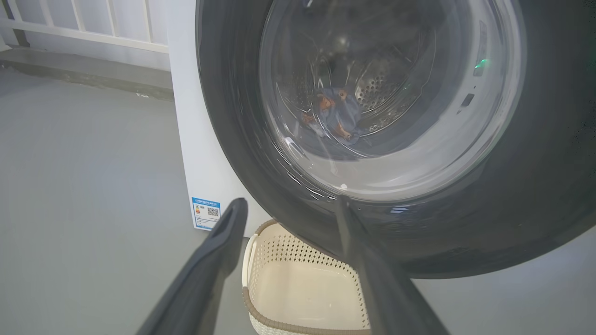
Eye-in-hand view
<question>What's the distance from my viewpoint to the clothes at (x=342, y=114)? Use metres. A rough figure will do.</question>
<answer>Around 0.46 metres</answer>
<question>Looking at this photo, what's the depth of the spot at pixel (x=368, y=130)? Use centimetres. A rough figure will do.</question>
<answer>Around 45 centimetres</answer>
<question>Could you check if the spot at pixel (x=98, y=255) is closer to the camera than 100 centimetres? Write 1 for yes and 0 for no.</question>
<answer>1</answer>
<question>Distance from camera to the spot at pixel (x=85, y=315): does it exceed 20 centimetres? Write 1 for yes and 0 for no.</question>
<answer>1</answer>
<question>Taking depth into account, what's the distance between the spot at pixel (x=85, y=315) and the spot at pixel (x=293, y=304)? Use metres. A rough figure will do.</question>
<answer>Around 0.40 metres</answer>
